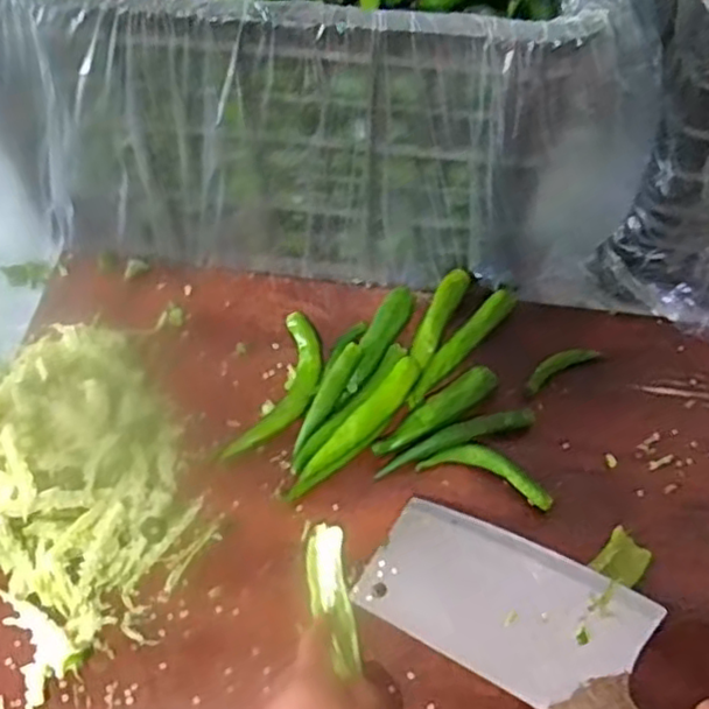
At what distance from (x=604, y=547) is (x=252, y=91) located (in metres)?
0.393

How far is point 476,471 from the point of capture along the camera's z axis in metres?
0.566

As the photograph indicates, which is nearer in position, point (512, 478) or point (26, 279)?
point (512, 478)

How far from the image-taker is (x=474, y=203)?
22.15 inches

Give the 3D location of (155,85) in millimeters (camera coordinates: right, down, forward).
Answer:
(-132, -179, 503)

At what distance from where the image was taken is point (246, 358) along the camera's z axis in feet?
2.036

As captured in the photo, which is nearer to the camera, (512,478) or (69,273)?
(512,478)

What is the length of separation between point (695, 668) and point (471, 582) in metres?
0.160

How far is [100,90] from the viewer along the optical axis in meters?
0.508

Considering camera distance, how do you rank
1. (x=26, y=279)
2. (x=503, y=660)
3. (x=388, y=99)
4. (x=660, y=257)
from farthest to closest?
(x=26, y=279) > (x=660, y=257) > (x=388, y=99) > (x=503, y=660)

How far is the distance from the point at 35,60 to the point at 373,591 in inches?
16.31

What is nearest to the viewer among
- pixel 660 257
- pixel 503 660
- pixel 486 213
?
pixel 503 660

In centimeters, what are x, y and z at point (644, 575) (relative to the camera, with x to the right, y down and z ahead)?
(20.2, 15.4, 52.6)

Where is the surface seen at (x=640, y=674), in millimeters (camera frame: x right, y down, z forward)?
(188, 210, 496)

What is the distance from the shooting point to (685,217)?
0.566 m

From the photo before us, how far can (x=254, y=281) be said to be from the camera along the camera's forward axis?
0.667 meters

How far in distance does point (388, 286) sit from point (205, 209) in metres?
0.166

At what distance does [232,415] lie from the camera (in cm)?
59.5

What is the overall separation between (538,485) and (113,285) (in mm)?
396

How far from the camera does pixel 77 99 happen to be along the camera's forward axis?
51.3 centimetres

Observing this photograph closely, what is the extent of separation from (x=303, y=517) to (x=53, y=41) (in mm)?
359

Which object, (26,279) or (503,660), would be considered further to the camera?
(26,279)

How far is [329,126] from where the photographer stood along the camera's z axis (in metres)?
0.521
